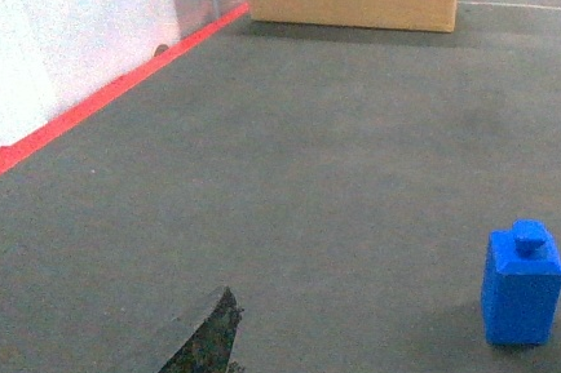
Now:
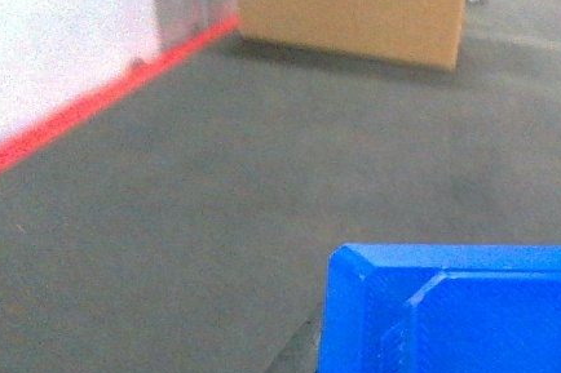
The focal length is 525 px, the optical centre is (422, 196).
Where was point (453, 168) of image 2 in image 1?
[462, 106]
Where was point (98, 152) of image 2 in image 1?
[144, 115]
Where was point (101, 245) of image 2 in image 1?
[163, 179]
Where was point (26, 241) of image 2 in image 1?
[100, 180]
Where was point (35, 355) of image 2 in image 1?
[129, 253]
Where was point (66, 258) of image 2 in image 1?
[136, 190]
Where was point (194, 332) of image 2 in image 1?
[256, 231]
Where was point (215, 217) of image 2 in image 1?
[256, 154]
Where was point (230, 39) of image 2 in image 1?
[242, 21]
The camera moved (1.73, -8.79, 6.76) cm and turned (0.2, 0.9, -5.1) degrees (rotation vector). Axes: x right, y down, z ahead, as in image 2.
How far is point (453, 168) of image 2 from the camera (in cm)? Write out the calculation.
Match in image 1: (462, 106)
Lens distortion: small
Without the rotation = (462, 106) rotated by (-0.2, -0.9, 5.1) degrees = (461, 112)
Shift in y = 112 - 168 = -56 px
Pixels from centre = 112 - 196 = -84 px
Depth = (focal length · move down - pixels from centre · move ahead) / shift = (525 · (-8.79) - (-84) · 6.76) / (-56) = (-4614.75 - (-567.84)) / (-56) = -4046.91 / (-56) = 72.3 cm
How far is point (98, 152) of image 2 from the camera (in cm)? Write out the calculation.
Match in image 1: (144, 115)
Lens distortion: small
Without the rotation = (144, 115) rotated by (-0.2, -0.9, 5.1) degrees = (142, 91)
Shift in y = 91 - 152 = -61 px
Pixels from centre = 91 - 196 = -105 px
Depth = (focal length · move down - pixels from centre · move ahead) / shift = (525 · (-8.79) - (-105) · 6.76) / (-61) = (-4614.75 - (-709.8)) / (-61) = -3904.95 / (-61) = 64.0 cm
